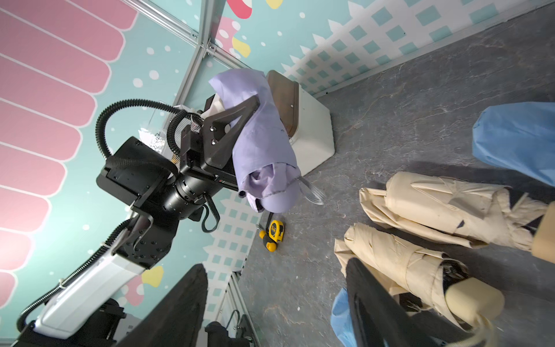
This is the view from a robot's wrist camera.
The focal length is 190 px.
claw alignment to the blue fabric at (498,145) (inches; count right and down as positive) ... +10.0, -0.4
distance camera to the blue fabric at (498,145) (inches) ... 8.6
